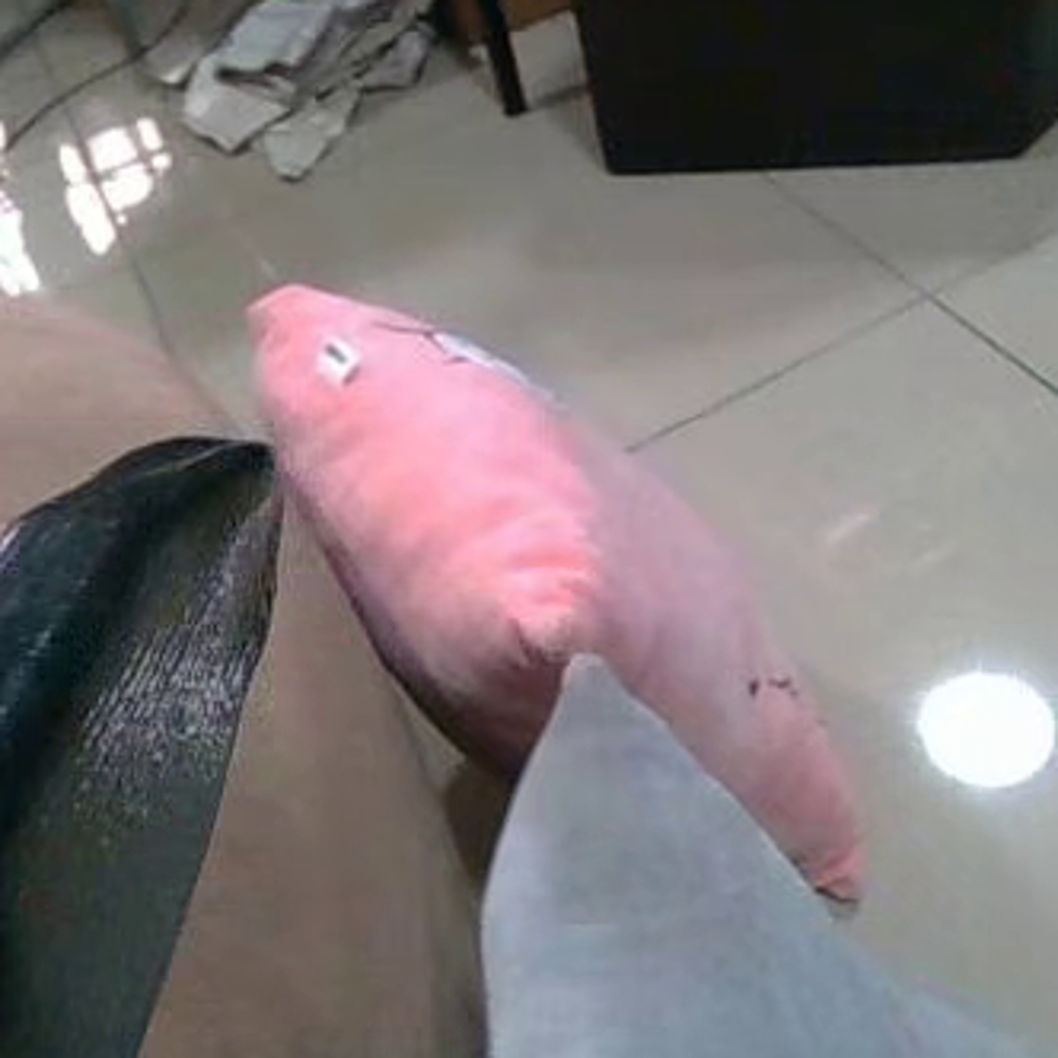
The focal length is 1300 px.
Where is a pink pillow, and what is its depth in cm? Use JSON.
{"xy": [498, 543], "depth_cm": 46.1}
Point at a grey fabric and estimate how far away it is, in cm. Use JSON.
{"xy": [677, 989], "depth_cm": 31.8}
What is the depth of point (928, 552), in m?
0.84
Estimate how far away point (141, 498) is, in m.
0.08
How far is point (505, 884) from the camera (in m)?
0.36
